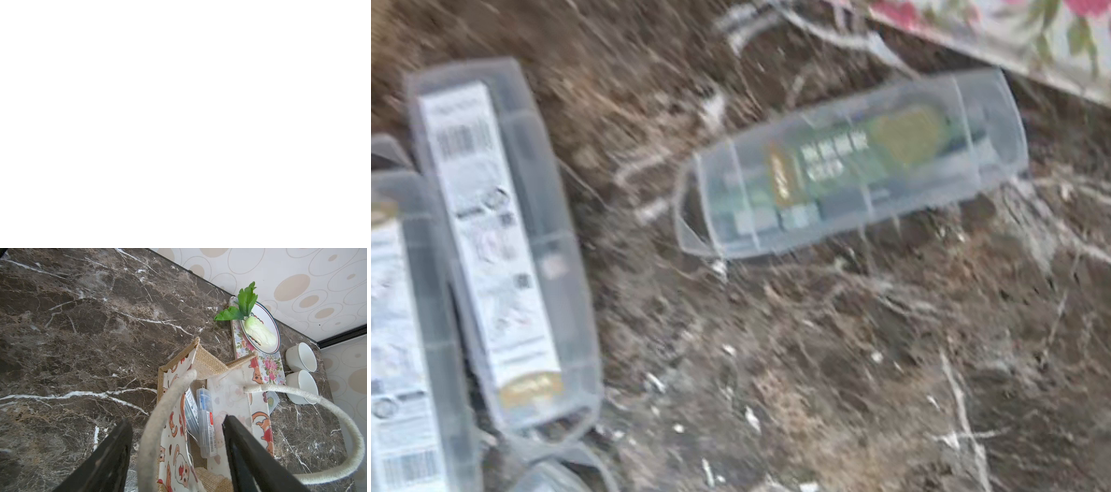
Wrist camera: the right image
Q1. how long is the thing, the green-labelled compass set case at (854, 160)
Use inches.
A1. 5.6 inches.

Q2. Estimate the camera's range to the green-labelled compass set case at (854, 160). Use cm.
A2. 27.9 centimeters.

